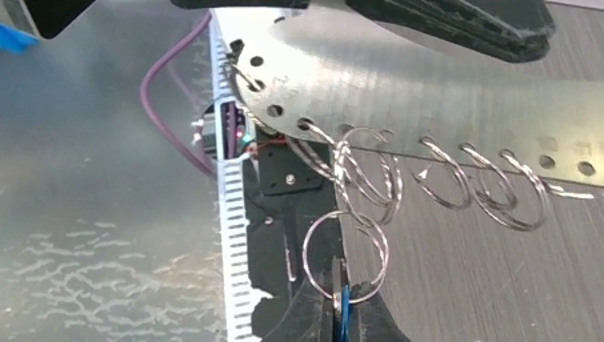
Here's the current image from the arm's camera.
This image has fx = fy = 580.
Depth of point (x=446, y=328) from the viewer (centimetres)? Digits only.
55.1
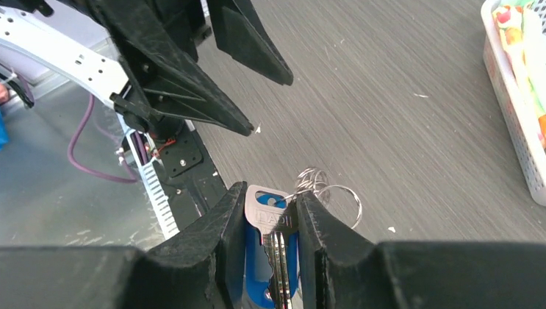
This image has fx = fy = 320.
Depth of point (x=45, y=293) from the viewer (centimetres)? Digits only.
3.2
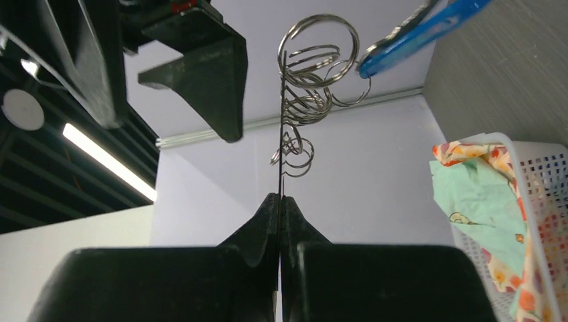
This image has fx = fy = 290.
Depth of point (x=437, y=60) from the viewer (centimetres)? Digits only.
78.3
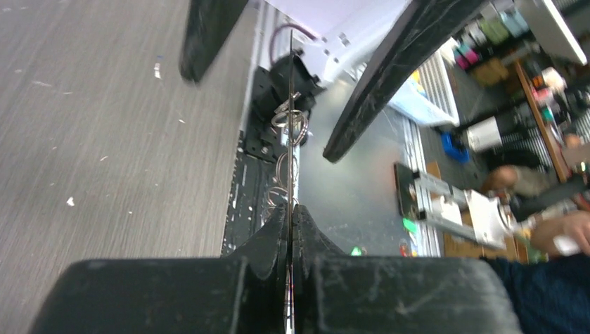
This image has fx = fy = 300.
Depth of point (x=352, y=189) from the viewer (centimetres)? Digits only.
65.9
